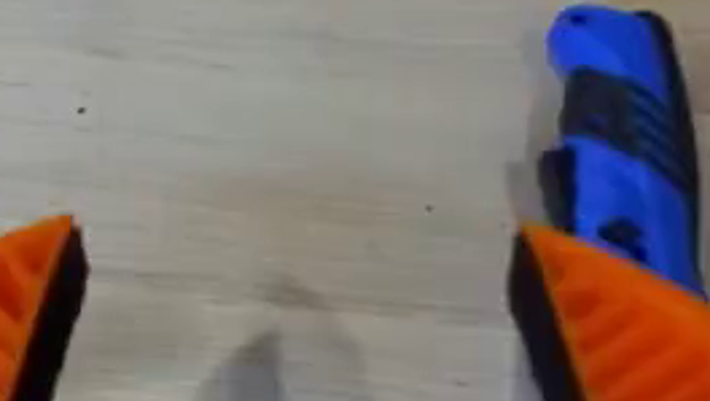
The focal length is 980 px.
- I'd like the distance from the camera to the spot at pixel (119, 329). In inches, please.
= 14.0
- the depth at the spot at pixel (25, 125)? In inches, please.
= 15.0
- Depth to the spot at pixel (515, 211), please. In inches, please.
= 14.7
- Depth reading at the spot at pixel (55, 63)? In inches, please.
= 15.3
- Find the depth of the spot at pixel (533, 219). In inches, please.
= 14.7
- Along the viewing direction, how far away is the spot at pixel (501, 337)? In inches, please.
= 14.1
